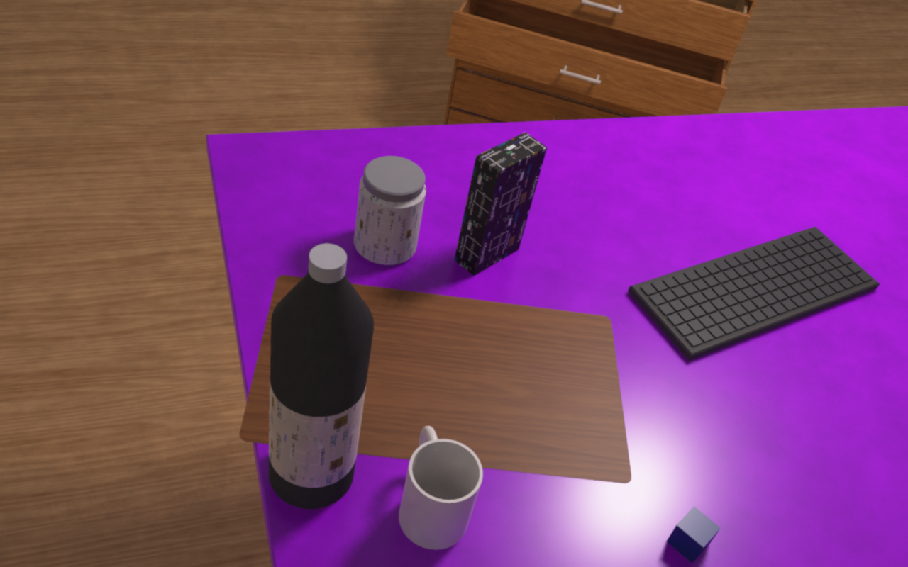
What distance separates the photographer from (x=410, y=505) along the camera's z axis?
87.5cm

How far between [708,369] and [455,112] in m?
1.866

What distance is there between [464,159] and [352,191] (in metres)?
0.191

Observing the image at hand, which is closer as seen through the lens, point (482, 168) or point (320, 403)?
point (320, 403)

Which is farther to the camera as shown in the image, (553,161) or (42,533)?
(42,533)

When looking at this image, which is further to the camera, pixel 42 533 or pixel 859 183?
pixel 42 533

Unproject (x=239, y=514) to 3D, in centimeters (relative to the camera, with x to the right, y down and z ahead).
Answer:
(-45.4, 48.8, 192.0)

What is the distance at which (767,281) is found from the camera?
49.11 inches

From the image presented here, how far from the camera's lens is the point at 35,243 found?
237.7cm

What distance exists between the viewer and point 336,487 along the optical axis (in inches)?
35.54

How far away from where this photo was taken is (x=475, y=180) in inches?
43.49

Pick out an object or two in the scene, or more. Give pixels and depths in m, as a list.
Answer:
- bottle (318, 383): 0.772 m
- block (693, 534): 0.923 m

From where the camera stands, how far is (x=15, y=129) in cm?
268.7

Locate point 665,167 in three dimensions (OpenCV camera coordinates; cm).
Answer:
(33.3, -18.3, 143.2)

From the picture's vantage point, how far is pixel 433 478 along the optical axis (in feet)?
3.071

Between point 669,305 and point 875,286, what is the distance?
33.5 centimetres

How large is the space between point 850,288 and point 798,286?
8.3cm

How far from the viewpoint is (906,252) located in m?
1.371
